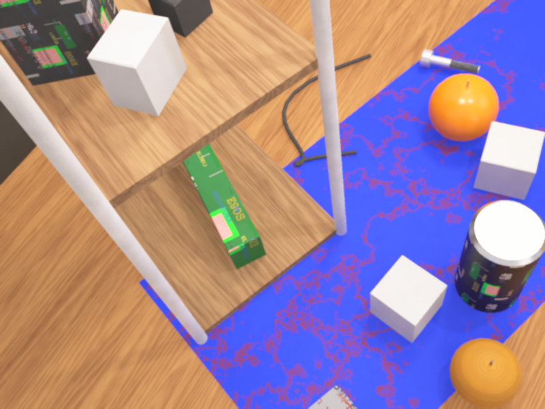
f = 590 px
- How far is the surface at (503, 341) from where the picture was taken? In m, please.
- 0.592 m
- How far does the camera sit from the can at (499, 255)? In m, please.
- 0.510 m
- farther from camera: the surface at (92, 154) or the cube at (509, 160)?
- the cube at (509, 160)
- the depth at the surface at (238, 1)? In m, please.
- 0.487 m
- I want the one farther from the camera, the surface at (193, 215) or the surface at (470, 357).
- the surface at (193, 215)
